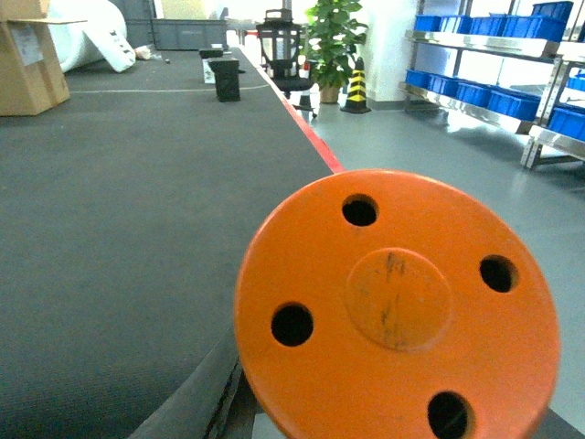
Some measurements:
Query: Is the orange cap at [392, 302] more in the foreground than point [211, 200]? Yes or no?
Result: Yes
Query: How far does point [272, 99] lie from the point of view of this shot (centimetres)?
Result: 134
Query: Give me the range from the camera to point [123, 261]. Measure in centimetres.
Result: 48
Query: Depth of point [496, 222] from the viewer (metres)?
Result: 0.08
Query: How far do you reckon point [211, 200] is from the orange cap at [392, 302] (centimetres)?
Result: 60
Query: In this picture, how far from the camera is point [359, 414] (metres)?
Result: 0.07
